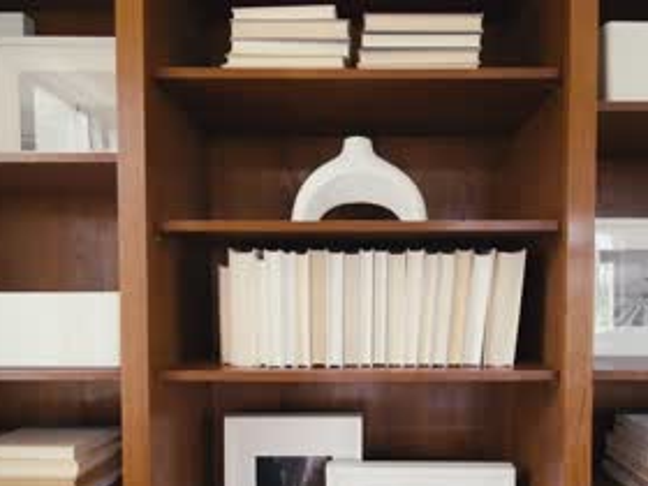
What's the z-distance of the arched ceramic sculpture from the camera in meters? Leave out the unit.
1.31
